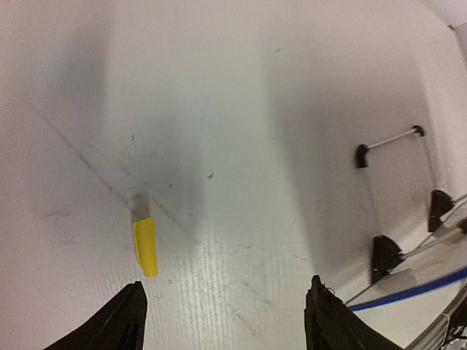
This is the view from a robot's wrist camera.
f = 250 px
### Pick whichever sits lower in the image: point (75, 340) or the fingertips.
point (75, 340)

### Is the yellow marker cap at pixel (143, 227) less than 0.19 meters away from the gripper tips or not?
yes

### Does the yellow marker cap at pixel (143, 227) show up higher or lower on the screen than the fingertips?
higher

